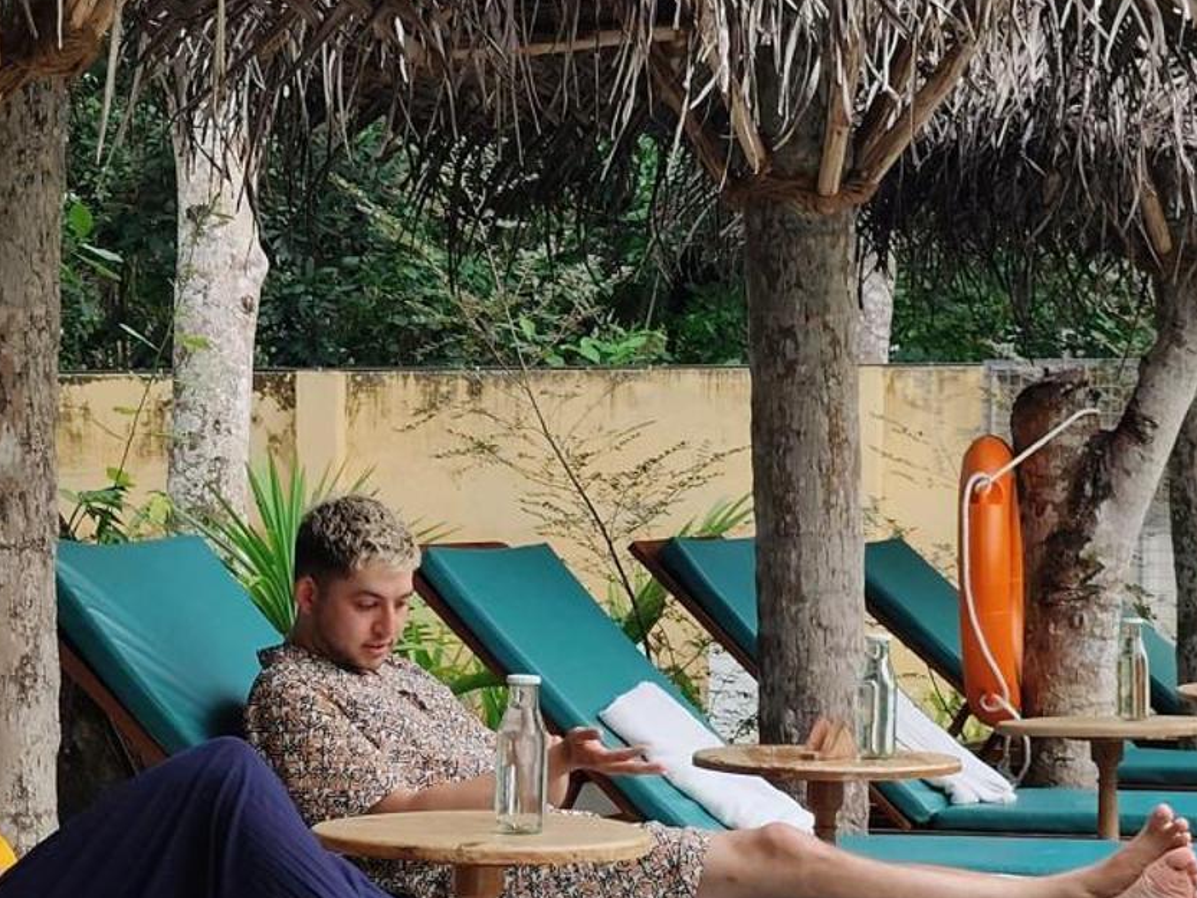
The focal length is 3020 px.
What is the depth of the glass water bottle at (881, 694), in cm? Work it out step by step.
Edges: (881, 632), (877, 755)
Real size ≈ 24.4 cm
Apparent size = √((881 − 877)² + (755 − 632)²) = 123 px
Distance = focal length × real size ÷ apparent size = 3020 × 24.4 ÷ 123 = 599.1 cm
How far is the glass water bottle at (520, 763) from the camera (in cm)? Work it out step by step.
Edges: (521, 673), (520, 832)
Real size ≈ 22.7 cm
Apparent size = √((521 − 520)² + (832 − 673)²) = 159 px
Distance = focal length × real size ÷ apparent size = 3020 × 22.7 ÷ 159 = 431.2 cm
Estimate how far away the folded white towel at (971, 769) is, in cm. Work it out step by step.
Edges: (895, 702), (1015, 800)
Real size ≈ 37.3 cm
Apparent size = √((1015 − 895)² + (800 − 702)²) = 155 px
Distance = focal length × real size ÷ apparent size = 3020 × 37.3 ÷ 155 = 726.7 cm
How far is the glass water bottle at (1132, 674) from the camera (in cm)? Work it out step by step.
Edges: (1135, 615), (1135, 720)
Real size ≈ 24.0 cm
Apparent size = 720 − 615 = 105 px
Distance = focal length × real size ÷ apparent size = 3020 × 24.0 ÷ 105 = 690.3 cm
